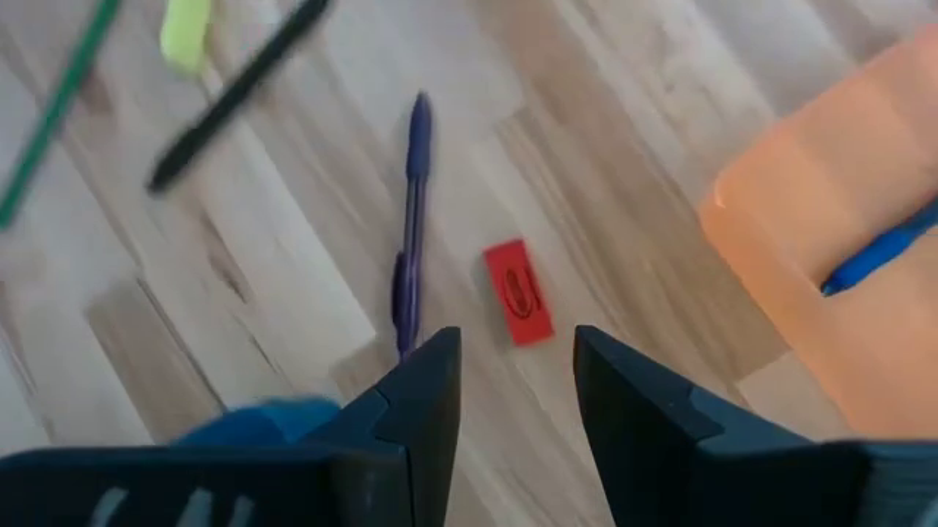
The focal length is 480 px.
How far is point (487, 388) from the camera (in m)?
0.234
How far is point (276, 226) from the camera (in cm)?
24.7
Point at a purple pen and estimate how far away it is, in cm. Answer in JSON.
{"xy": [411, 220], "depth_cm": 23.8}
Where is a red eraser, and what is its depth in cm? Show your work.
Position in the image: (518, 293)
Edges: (501, 243), (535, 342)
Size in the image = sqrt((535 - 501)**2 + (342 - 243)**2) = 105 px
True size ~ 5.1 cm
Depth = focal length * true size / size in the image = 480 * 5.1 / 105 = 23.3 cm
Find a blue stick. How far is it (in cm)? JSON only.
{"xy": [880, 256], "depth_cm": 21.3}
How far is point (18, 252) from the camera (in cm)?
25.8
